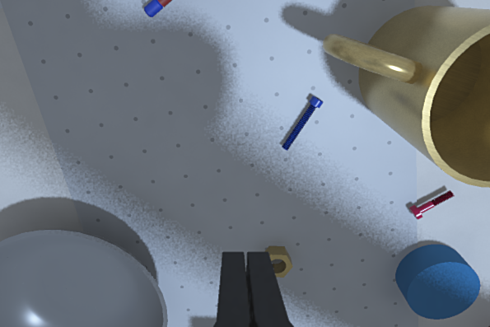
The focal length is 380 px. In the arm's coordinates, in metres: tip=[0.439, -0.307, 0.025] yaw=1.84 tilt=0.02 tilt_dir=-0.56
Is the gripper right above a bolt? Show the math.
Bolt: at (302, 121)
Where the gripper would land: (236, 145)
Error right in the image ≈ 0.040 m
Error up in the image ≈ 0.018 m
Image right, in the arm's axes = (cos(yaw), sin(yaw)) = (cos(1.84), sin(1.84)) = (-0.266, 0.964)
Image up, in the arm's axes = (-sin(yaw), cos(yaw)) = (-0.964, -0.266)
Move = error right * image right + error up * image up = 0.040 * (-0.266, 0.964) + 0.018 * (-0.964, -0.266) = (-0.028, 0.034) m
Goal = tip + move = (0.439, -0.307) + (-0.028, 0.034) = (0.411, -0.273) m
Distance to move = sqrt((-0.028)^2 + 0.034^2) = 0.044 m
Lined up (within 0.02 m)? 0.044 >= 0.02, so no
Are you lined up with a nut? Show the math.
Nut: at (285, 262)
Where the gripper would land: (236, 145)
Error right in the image ≈ 0.036 m
Error up in the image ≈ -0.085 m
Image right, in the arm's axes = (cos(yaw), sin(yaw)) = (cos(1.84), sin(1.84)) = (-0.266, 0.964)
Image up, in the arm's axes = (-sin(yaw), cos(yaw)) = (-0.964, -0.266)
Move = error right * image right + error up * image up = 0.036 * (-0.266, 0.964) + (-0.085) * (-0.964, -0.266) = (0.072, 0.057) m
Goal = tip + move = (0.439, -0.307) + (0.072, 0.057) = (0.511, -0.250) m
Distance to move = sqrt(0.072^2 + 0.057^2) = 0.092 m
Lined up (within 0.02 m)? 0.092 >= 0.02, so no
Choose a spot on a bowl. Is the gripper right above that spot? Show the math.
Bowl: at (62, 284)
Where the gripper would land: (236, 145)
Error right in the image ≈ -0.127 m
Error up in the image ≈ -0.111 m
Image right, in the arm's axes = (cos(yaw), sin(yaw)) = (cos(1.84), sin(1.84)) = (-0.266, 0.964)
Image up, in the arm's axes = (-sin(yaw), cos(yaw)) = (-0.964, -0.266)
Move = error right * image right + error up * image up = -0.127 * (-0.266, 0.964) + (-0.111) * (-0.964, -0.266) = (0.141, -0.093) m
Goal = tip + move = (0.439, -0.307) + (0.141, -0.093) = (0.580, -0.400) m
Distance to move = sqrt(0.141^2 + (-0.093)^2) = 0.169 m
Lined up (within 0.02 m)? 0.169 >= 0.02, so no
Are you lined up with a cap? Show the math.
Cap: at (437, 282)
Where the gripper would land: (236, 145)
Error right in the image ≈ 0.139 m
Error up in the image ≈ -0.093 m
Image right, in the arm's axes = (cos(yaw), sin(yaw)) = (cos(1.84), sin(1.84)) = (-0.266, 0.964)
Image up, in the arm's axes = (-sin(yaw), cos(yaw)) = (-0.964, -0.266)
Move = error right * image right + error up * image up = 0.139 * (-0.266, 0.964) + (-0.093) * (-0.964, -0.266) = (0.053, 0.159) m
Goal = tip + move = (0.439, -0.307) + (0.053, 0.159) = (0.492, -0.148) m
Distance to move = sqrt(0.053^2 + 0.159^2) = 0.168 m
Lined up (within 0.02 m)? 0.168 >= 0.02, so no
